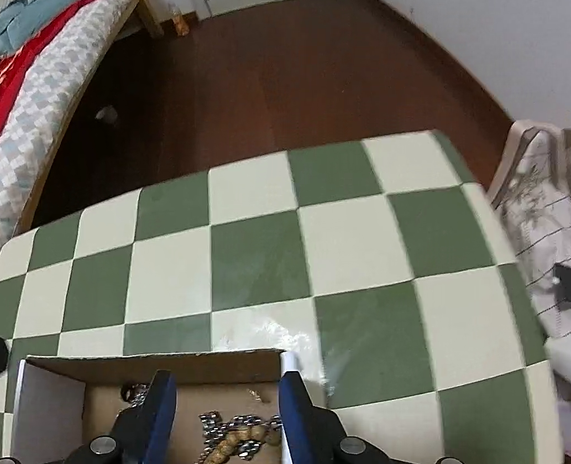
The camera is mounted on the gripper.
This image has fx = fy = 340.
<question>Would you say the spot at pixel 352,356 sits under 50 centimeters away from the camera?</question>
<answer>yes</answer>
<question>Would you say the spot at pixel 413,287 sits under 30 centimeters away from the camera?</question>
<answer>yes</answer>
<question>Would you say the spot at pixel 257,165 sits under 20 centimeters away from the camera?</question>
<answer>no</answer>
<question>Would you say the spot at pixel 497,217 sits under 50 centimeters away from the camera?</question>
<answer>yes</answer>
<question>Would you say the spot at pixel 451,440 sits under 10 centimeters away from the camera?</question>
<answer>no</answer>
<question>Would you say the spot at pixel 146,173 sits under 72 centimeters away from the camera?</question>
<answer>no</answer>
